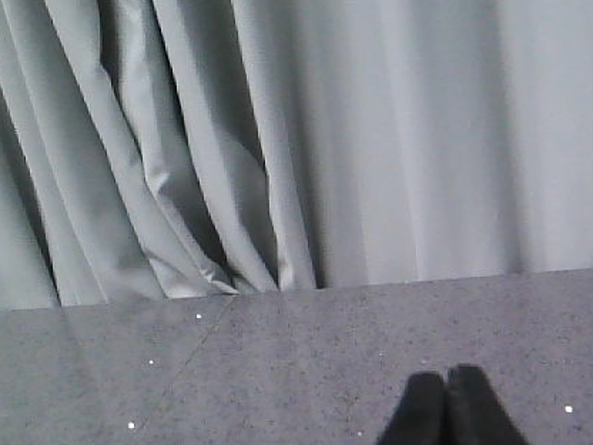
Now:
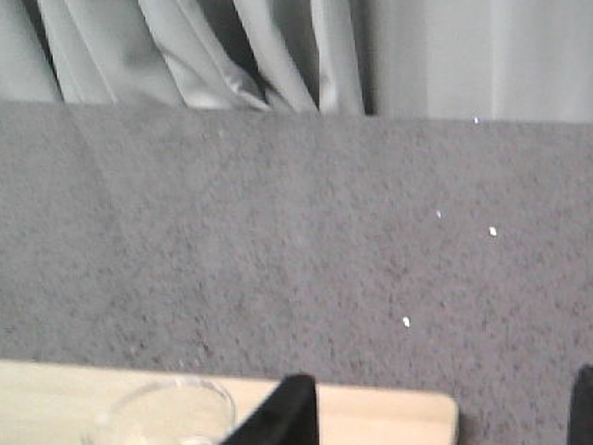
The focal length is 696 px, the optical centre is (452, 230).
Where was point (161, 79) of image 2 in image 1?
[147, 278]
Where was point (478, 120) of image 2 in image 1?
[408, 282]
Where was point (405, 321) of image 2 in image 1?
[359, 434]
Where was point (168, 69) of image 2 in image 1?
[153, 270]
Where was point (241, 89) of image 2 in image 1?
[214, 278]
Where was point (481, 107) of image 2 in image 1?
[409, 273]
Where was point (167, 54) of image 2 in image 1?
[153, 258]
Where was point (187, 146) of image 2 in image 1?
[172, 328]
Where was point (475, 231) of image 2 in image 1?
[409, 363]
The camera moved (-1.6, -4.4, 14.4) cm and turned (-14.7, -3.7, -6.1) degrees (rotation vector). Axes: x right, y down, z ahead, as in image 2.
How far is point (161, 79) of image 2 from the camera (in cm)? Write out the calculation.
Match in image 1: (147, 278)
Lens distortion: small
Corrected for the turn = (147, 278) rotated by (14.7, 3.7, 6.1) degrees = (200, 69)
Shift in x = 200 - 161 = 39 px
Pixels from centre = 200 - 452 = -252 px
Depth = (focal length * move right - pixels from centre * move ahead) / shift = (696 * (-1.6) - (-252) * 14.4) / 39 = (-1113.6 - (-3628.8)) / 39 = 2515.2 / 39 = 64.5 cm
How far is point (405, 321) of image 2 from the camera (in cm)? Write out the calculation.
Match in image 1: (359, 434)
Lens distortion: small
Corrected for the turn = (359, 434) rotated by (14.7, 3.7, 6.1) degrees = (396, 241)
Shift in y = 241 - 321 = -80 px
Pixels from centre = 241 - 230 = 11 px
Depth = (focal length * move down - pixels from centre * move ahead) / shift = (696 * (-4.4) - 11 * 14.4) / (-80) = (-3062.4 - 158.4) / (-80) = -3220.8 / (-80) = 40.3 cm
